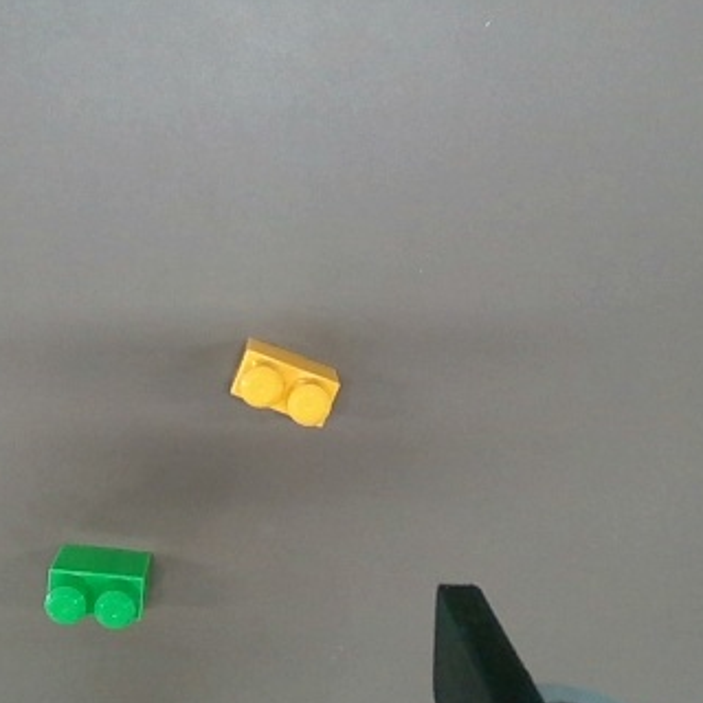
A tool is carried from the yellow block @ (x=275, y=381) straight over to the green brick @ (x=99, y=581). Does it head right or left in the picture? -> left
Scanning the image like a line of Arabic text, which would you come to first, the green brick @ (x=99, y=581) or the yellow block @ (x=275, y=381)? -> the yellow block
